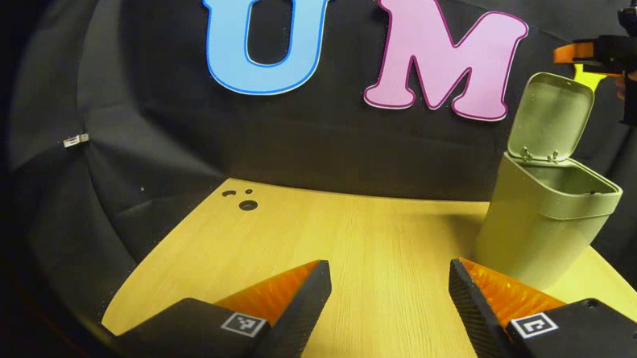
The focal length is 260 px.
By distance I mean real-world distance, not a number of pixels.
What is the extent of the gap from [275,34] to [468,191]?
0.68 m

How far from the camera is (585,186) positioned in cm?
30.9

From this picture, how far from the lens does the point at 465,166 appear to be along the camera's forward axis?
0.59 m

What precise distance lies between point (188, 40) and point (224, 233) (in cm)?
53.4

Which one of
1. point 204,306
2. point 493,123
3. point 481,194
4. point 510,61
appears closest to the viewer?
point 204,306

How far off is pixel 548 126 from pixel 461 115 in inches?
8.02

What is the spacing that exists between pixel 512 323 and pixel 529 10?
25.87 inches

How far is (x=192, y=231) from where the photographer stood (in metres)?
0.60

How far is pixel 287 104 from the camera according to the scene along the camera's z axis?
58.0 cm

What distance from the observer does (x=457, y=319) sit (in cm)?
34.8

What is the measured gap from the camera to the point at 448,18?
36.9cm

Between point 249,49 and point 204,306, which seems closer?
point 204,306

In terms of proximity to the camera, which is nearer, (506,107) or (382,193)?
(506,107)

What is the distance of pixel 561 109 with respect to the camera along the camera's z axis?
0.32 m

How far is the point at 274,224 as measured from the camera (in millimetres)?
645

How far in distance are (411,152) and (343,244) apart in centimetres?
30.5

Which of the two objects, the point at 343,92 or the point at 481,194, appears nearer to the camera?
the point at 343,92

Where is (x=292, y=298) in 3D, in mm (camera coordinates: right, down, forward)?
(-16, 64, 112)

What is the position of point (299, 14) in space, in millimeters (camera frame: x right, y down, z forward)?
(-64, -371, 429)

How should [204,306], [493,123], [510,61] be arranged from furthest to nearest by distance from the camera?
[493,123], [510,61], [204,306]

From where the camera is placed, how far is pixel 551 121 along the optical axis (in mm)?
339

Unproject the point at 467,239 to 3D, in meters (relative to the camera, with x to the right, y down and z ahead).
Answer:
(0.362, 0.186, 0.557)

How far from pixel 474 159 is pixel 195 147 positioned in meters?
0.78
